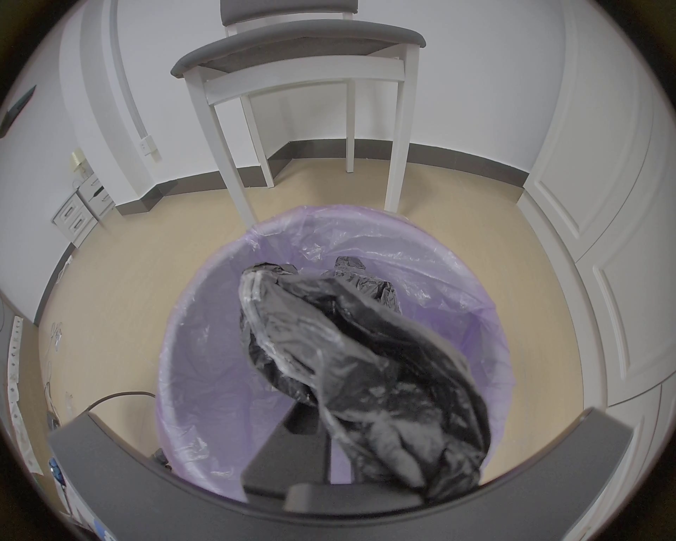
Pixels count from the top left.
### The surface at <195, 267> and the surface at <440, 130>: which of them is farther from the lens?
the surface at <440, 130>

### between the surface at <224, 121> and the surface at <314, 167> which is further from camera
the surface at <314, 167>

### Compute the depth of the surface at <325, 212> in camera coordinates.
about 15.5 cm

